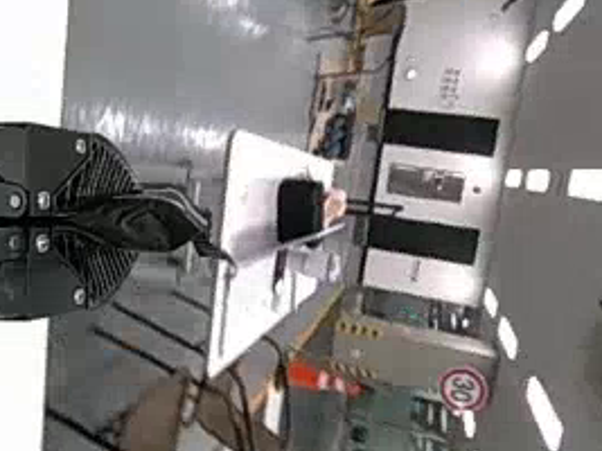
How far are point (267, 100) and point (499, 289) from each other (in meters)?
6.643

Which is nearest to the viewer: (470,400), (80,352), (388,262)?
(80,352)

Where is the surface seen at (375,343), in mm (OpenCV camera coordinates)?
(1217, 1941, 8034)

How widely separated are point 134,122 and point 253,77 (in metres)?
1.300

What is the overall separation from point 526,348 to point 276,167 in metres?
5.773

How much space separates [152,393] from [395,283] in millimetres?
9124

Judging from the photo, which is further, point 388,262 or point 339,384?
point 388,262

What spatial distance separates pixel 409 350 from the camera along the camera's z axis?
790.0 centimetres

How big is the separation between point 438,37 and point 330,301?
5.676 meters

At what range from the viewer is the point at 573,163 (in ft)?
18.176

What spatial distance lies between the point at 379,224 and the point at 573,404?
6180 millimetres

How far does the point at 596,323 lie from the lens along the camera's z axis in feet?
13.192

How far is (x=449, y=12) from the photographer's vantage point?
31.014 ft

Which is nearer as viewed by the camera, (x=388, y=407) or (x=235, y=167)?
(x=235, y=167)

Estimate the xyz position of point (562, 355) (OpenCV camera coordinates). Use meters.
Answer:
(2.581, 1.281, 4.836)

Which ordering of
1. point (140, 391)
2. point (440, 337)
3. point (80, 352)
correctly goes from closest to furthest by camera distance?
point (80, 352) < point (140, 391) < point (440, 337)

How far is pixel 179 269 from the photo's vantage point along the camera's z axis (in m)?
1.285

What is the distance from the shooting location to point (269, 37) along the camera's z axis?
3244 mm

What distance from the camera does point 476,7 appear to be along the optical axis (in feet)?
30.520

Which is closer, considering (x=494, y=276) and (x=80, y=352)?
(x=80, y=352)

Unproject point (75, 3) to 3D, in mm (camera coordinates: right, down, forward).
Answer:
(-736, -727, 1565)

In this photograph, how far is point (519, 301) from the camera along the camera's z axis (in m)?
6.976

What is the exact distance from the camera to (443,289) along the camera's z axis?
32.691 feet
